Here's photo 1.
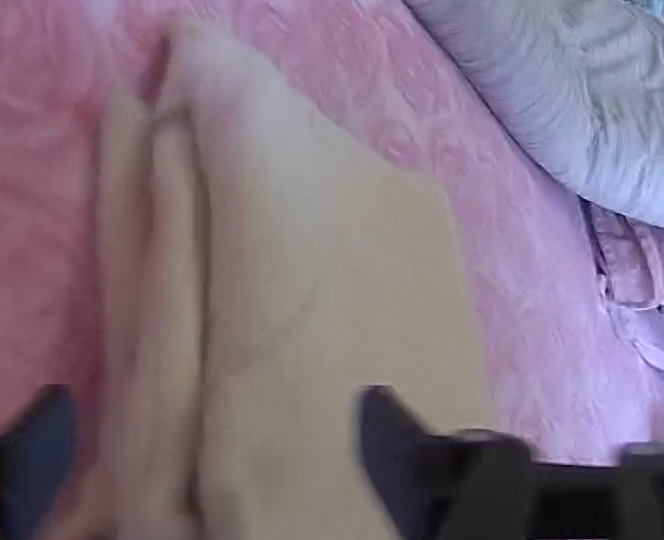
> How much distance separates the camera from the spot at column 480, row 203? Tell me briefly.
I'd estimate 28.7 inches.
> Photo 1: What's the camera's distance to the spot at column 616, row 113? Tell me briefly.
Depth: 39.5 inches.
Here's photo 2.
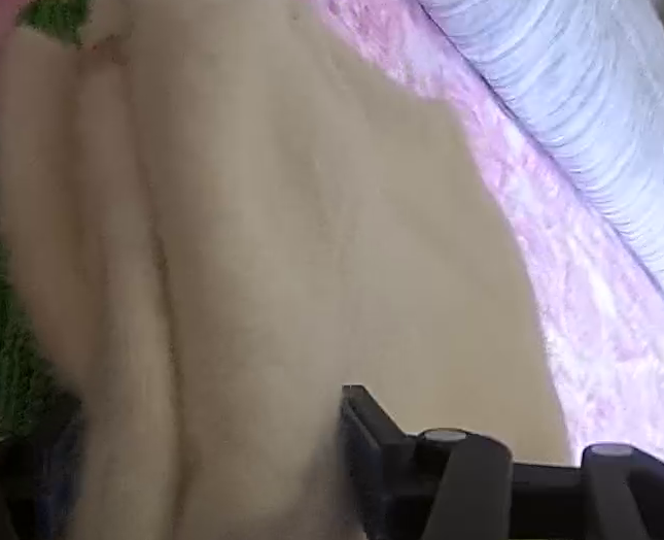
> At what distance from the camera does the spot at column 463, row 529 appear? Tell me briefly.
Depth: 3.2 inches.
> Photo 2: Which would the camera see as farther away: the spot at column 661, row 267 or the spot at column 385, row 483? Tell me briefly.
The spot at column 661, row 267, I'd say.
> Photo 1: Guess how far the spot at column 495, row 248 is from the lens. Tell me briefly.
28.3 inches, roughly.
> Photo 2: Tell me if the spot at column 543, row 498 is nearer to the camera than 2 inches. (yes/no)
no
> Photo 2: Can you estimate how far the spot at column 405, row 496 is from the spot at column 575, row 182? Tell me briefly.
It's about 28.6 inches.
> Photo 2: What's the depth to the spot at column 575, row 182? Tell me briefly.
30.5 inches.
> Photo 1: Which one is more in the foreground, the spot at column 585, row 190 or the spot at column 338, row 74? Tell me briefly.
The spot at column 338, row 74 is the nearer one.
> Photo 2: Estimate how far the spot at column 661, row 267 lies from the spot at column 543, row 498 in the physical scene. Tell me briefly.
About 36.2 inches apart.
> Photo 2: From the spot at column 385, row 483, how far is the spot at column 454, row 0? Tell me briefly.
Around 21.4 inches.
